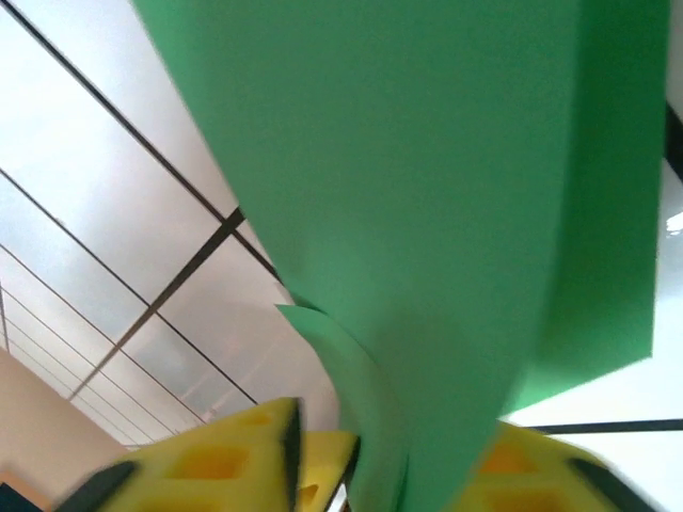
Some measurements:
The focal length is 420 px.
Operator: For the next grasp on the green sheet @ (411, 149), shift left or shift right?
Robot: right
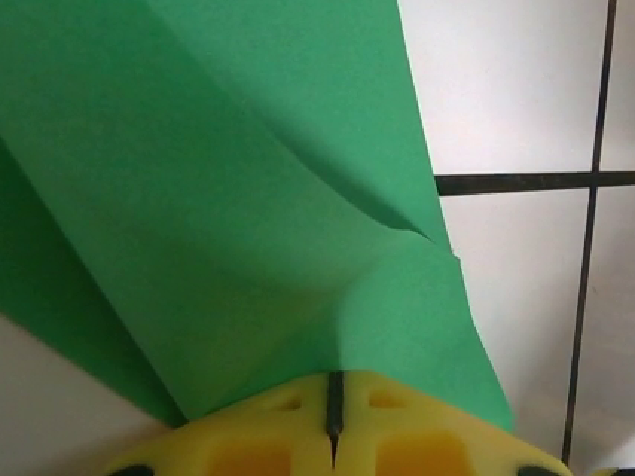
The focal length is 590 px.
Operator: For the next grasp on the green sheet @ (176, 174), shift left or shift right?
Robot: left
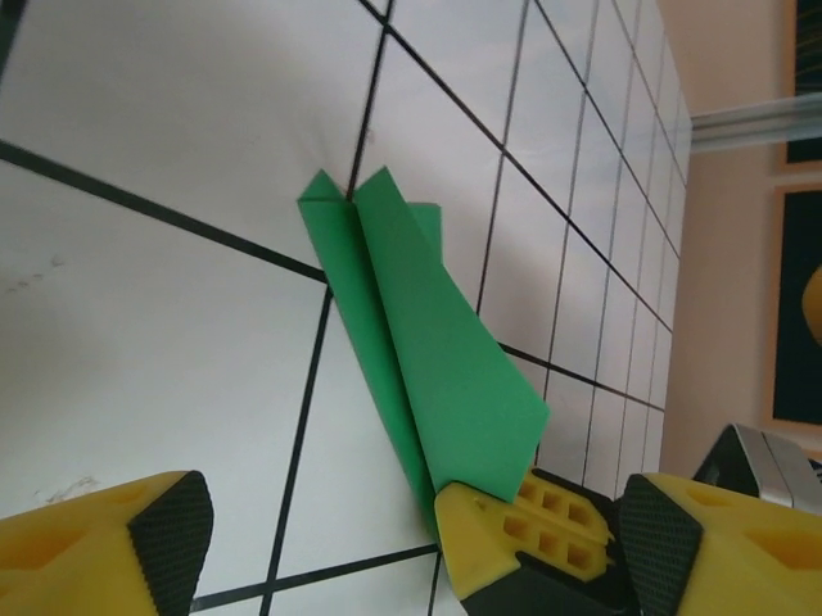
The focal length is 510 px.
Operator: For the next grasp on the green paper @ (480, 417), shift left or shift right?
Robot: right
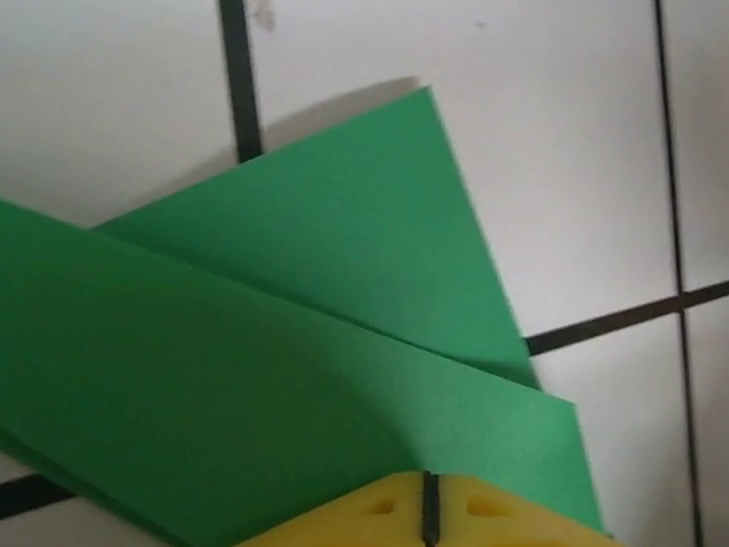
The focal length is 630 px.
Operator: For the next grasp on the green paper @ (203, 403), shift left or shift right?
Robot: left
